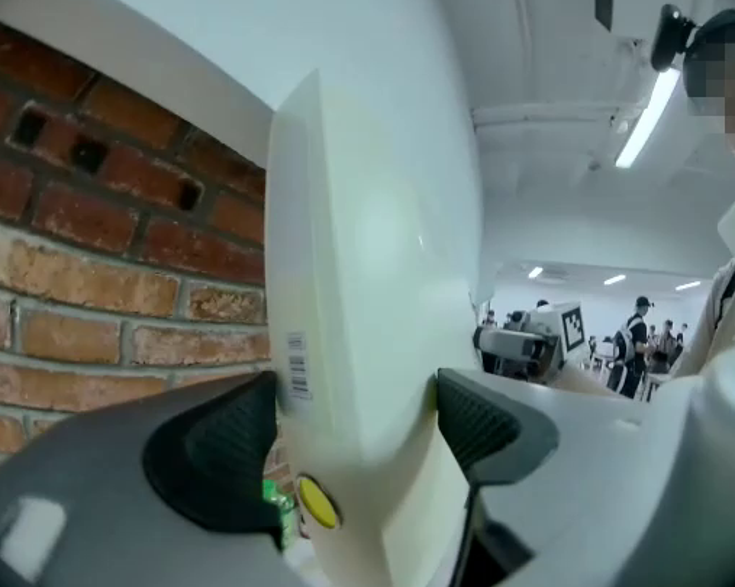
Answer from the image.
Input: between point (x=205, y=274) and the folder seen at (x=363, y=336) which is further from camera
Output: point (x=205, y=274)
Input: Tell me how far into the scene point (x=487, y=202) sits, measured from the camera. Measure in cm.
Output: 277.5
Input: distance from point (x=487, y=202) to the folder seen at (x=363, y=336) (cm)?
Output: 349.0
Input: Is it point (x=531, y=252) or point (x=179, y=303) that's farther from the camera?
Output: point (x=531, y=252)
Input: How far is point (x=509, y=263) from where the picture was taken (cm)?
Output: 266.9
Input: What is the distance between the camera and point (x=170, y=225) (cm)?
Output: 18.2
